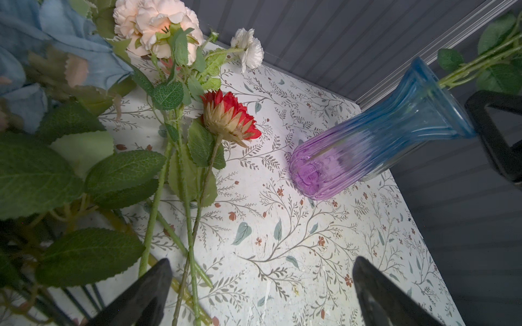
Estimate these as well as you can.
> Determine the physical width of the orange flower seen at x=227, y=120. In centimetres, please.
approximately 5.7 cm
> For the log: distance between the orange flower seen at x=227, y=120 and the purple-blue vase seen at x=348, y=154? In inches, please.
approximately 6.8 in
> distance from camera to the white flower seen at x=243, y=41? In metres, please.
approximately 0.347 m
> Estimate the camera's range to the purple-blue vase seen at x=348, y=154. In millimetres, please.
approximately 257 mm
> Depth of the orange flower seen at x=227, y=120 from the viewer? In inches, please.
approximately 9.3 in
